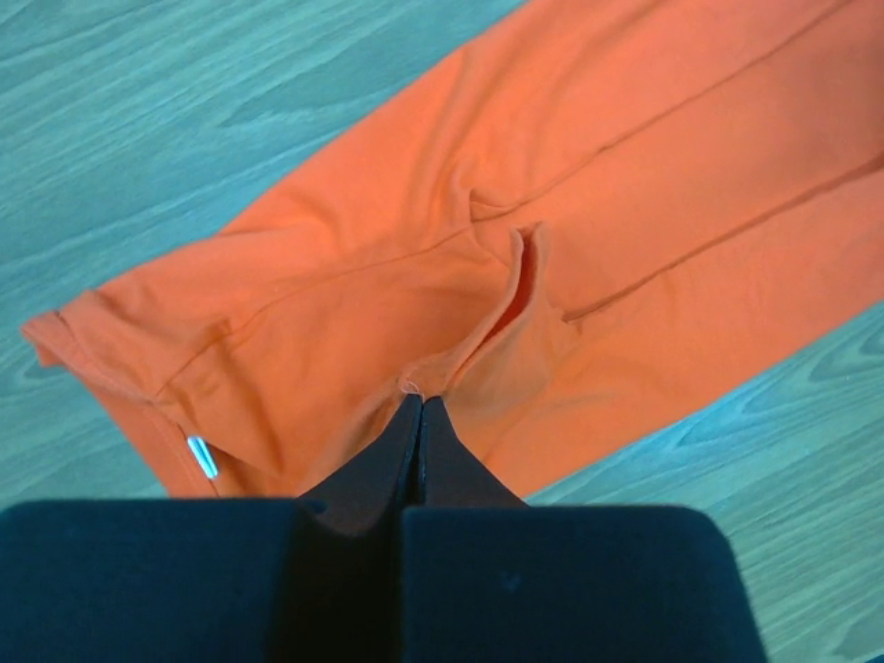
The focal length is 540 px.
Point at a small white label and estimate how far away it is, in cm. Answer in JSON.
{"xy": [203, 456], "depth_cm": 30.0}
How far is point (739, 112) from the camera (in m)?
0.313
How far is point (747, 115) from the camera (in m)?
0.314
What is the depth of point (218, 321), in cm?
29.9
